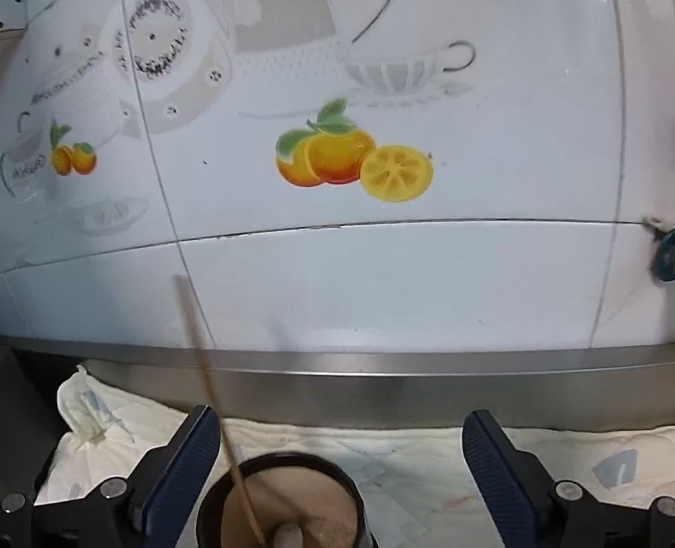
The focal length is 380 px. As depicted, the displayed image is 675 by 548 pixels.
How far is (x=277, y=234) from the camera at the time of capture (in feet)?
0.889

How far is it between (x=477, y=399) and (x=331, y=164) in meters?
0.205

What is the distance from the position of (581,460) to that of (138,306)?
431 millimetres

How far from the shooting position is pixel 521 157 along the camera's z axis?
210 mm

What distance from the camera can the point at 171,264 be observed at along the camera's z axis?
30.2 cm

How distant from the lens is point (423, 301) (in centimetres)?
27.4

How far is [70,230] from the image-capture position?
1.013ft

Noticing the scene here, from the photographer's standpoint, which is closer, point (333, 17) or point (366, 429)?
point (333, 17)

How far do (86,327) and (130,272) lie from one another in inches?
5.18

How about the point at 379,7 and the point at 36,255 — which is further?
the point at 36,255

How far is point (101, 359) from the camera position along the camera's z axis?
0.352 m

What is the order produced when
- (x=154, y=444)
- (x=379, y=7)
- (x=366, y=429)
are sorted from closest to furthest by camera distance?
1. (x=379, y=7)
2. (x=366, y=429)
3. (x=154, y=444)

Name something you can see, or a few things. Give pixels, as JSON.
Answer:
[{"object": "dark cup", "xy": [288, 517]}]

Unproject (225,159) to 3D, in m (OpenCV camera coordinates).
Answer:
(-0.077, -0.080, 0.250)

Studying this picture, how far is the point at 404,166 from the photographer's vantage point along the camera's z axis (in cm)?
23.0

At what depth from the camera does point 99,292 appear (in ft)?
1.115

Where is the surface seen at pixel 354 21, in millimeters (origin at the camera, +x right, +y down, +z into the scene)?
(10, -151, 192)

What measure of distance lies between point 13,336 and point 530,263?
684 mm
